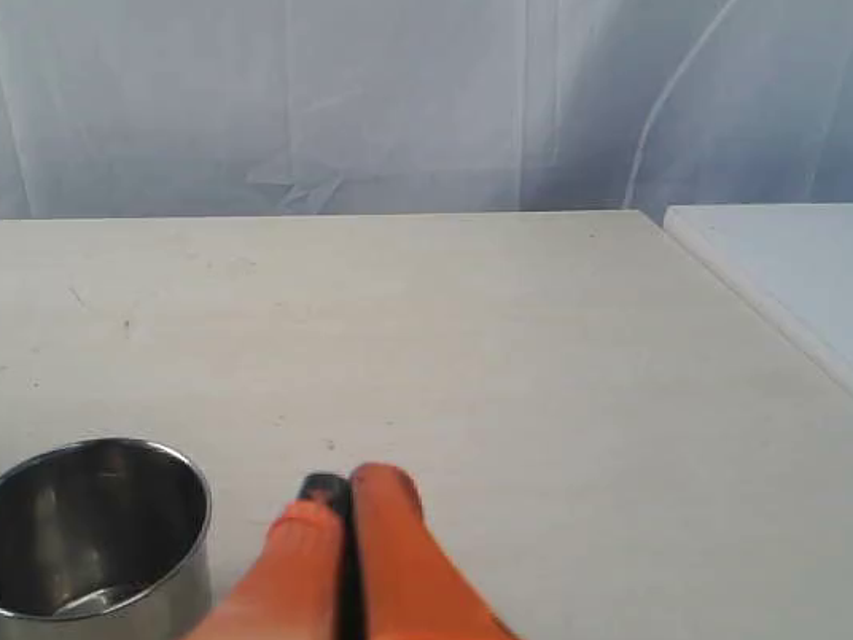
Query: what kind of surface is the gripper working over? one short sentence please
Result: it's a flat, pale off-white tabletop with a few small marks on it.
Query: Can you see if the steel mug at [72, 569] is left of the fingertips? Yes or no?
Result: Yes.
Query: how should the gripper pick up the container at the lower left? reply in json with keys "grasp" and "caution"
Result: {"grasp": "open the fingers and pinch the rim, with one finger inside the wall and one outside", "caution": "the smooth wall could slip, so grip firmly and lift slowly without tipping it"}
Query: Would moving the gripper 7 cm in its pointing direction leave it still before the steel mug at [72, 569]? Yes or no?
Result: Yes.
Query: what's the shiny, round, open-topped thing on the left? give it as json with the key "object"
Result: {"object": "metal cup or similar container"}
